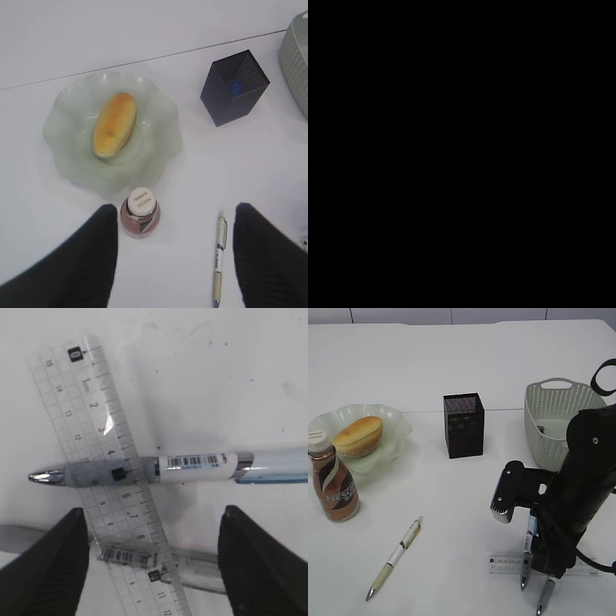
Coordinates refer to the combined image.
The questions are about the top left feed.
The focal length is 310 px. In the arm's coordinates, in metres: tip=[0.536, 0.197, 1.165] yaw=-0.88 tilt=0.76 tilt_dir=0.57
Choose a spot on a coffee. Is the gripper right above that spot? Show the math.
Coffee: at (139, 212)
Spot straight below the gripper: (142, 260)
Offset right in the image ≈ -0.011 m
Offset up in the image ≈ 0.045 m
Image right, in the arm's axes = (cos(yaw), sin(yaw)) = (cos(-0.88), sin(-0.88)) = (0.637, -0.771)
Image up, in the arm's axes = (-sin(yaw), cos(yaw)) = (0.771, 0.637)
Move = offset right × image right + offset up × image up = -0.011 × (0.637, -0.771) + 0.045 × (0.771, 0.637) = (0.028, 0.037) m
Goal = tip + move = (0.536, 0.197) + (0.028, 0.037) = (0.564, 0.234) m
Length of the move = √(0.028² + 0.037²) = 0.046 m
Lined up (within 0.02 m)? 0.046 ≥ 0.02, so no
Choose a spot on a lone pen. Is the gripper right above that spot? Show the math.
Lone pen: at (221, 257)
Spot straight below the gripper: (142, 260)
Offset right in the image ≈ 0.122 m
Offset up in the image ≈ 0.007 m
Image right, in the arm's axes = (cos(yaw), sin(yaw)) = (cos(-0.88), sin(-0.88)) = (0.637, -0.771)
Image up, in the arm's axes = (-sin(yaw), cos(yaw)) = (0.771, 0.637)
Move = offset right × image right + offset up × image up = 0.122 × (0.637, -0.771) + 0.007 × (0.771, 0.637) = (0.083, -0.090) m
Goal = tip + move = (0.536, 0.197) + (0.083, -0.090) = (0.619, 0.107) m
Length of the move = √(0.083² + (-0.090)²) = 0.122 m
Lined up (within 0.02 m)? 0.122 ≥ 0.02, so no
